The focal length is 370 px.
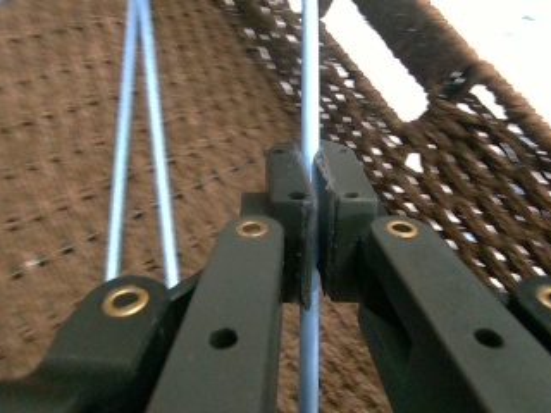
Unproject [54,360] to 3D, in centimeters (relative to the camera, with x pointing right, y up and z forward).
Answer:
(-3.1, -2.1, 5.2)

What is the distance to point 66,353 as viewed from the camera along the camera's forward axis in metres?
0.05

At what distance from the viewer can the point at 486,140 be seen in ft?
0.55

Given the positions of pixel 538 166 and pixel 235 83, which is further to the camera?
pixel 235 83

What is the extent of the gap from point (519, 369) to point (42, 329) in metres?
0.17

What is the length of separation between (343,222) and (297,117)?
17.8 centimetres

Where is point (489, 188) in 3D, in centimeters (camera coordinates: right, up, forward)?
(10.0, 0.8, 17.2)

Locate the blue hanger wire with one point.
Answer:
(310, 104)

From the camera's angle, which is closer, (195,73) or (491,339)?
(491,339)

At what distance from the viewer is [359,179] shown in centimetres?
9.5

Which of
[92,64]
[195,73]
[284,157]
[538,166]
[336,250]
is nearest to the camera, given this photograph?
[336,250]

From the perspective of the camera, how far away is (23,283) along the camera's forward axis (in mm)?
163

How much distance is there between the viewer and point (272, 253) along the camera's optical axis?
0.238 feet

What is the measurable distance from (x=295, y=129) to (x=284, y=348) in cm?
13.7

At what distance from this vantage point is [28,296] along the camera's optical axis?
0.531 ft

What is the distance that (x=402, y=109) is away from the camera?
0.20m

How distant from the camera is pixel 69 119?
200mm

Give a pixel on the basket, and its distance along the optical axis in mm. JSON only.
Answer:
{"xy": [19, 172], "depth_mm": 181}

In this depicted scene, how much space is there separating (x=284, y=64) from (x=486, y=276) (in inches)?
6.76
